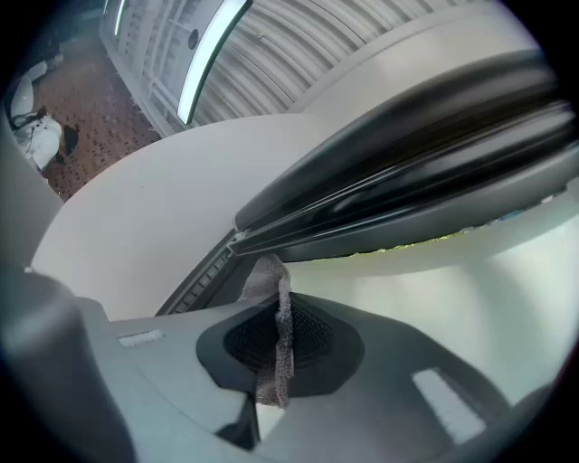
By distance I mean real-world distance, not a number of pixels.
How far is point (x=280, y=313) to point (x=173, y=226)? A rough figure will do.
265 millimeters
How far from point (x=363, y=240) is point (x=370, y=264)? A rough figure will do.
28 millimeters
Let me know the depth of point (x=363, y=240). A rough figure will do.
131 millimeters
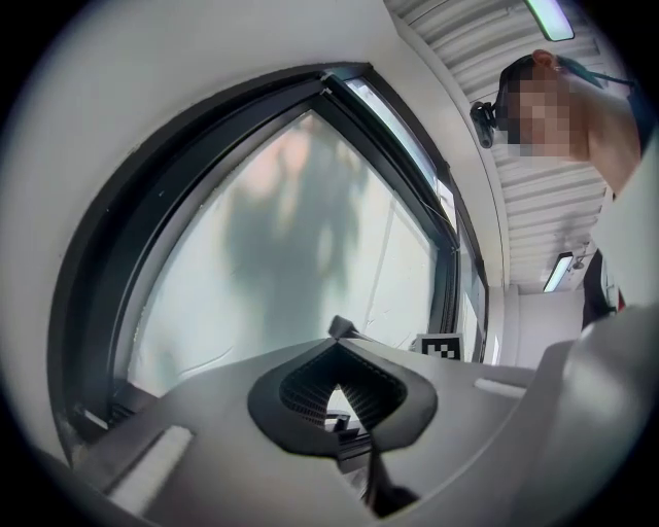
How far is point (x=297, y=321) to point (x=234, y=283)? A rough figure will do.
130 millimeters
How far from point (x=383, y=143) is point (x=464, y=171)? A rough figure will do.
1234 millimeters
Let me know the depth of point (x=386, y=322). A rough figure will do.
419 millimeters
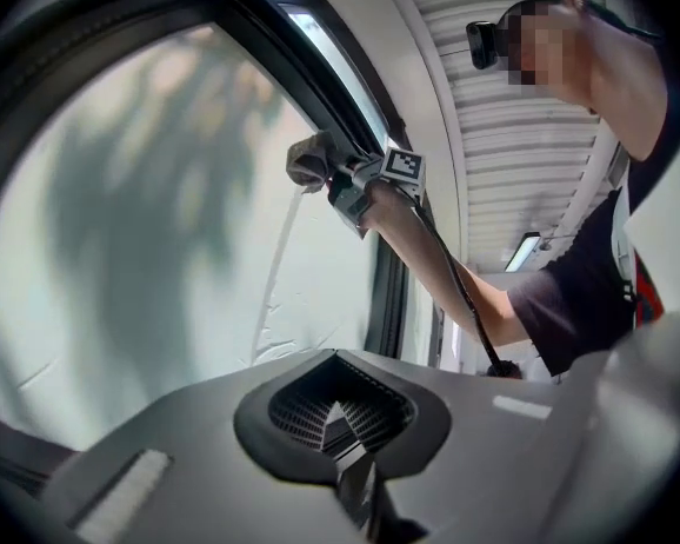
How far is point (x=399, y=176) to point (x=202, y=378)? A rough figure will do.
426 millimeters
How far from point (x=322, y=322) is point (x=360, y=322)? A rough figure will do.
188 millimeters
Let me know the depth of point (x=360, y=322). A rough figure will do.
558 millimeters
